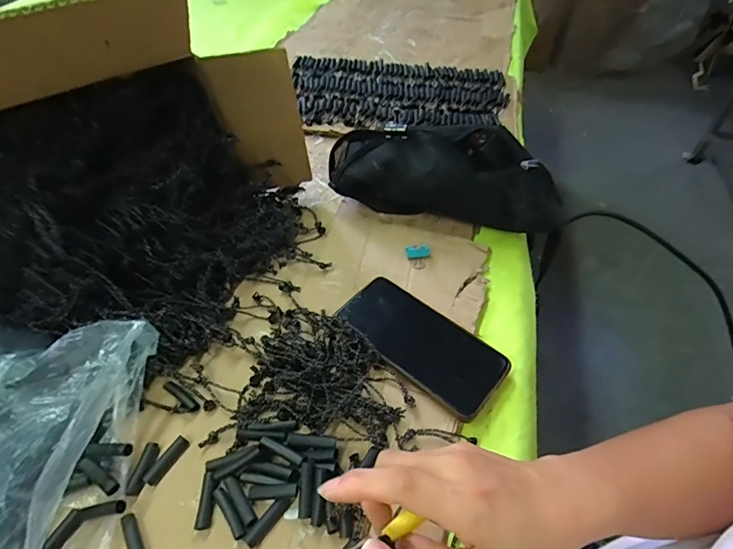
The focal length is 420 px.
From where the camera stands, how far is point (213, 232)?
44.3 cm

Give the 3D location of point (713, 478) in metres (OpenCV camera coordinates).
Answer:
(0.222, 0.131, 0.253)

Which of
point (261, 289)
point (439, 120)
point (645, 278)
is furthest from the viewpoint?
point (645, 278)

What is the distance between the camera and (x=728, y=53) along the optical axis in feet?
5.117

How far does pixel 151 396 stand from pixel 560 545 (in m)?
0.332

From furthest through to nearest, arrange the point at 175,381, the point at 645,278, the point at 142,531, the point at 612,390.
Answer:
the point at 645,278, the point at 612,390, the point at 175,381, the point at 142,531

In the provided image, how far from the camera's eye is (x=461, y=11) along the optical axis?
1.028m

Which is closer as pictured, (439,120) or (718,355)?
(439,120)

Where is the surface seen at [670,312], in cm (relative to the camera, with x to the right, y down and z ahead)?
(100.3, 12.5, 132.1)

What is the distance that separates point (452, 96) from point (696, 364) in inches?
44.49

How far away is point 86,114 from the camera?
0.401 metres

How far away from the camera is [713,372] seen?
1168 millimetres

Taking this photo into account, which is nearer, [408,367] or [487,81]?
[408,367]

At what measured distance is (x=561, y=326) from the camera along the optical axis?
1320mm

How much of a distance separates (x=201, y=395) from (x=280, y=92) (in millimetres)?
315

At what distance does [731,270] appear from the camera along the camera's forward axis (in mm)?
1526

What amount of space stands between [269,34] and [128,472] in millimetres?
956

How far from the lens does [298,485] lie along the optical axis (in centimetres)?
31.3

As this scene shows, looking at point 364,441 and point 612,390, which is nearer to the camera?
point 364,441

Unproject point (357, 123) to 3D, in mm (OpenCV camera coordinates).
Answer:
(-11, -233, 660)

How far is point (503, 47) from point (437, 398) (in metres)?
0.830

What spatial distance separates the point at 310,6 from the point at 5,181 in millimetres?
872

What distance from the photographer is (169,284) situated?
427 millimetres
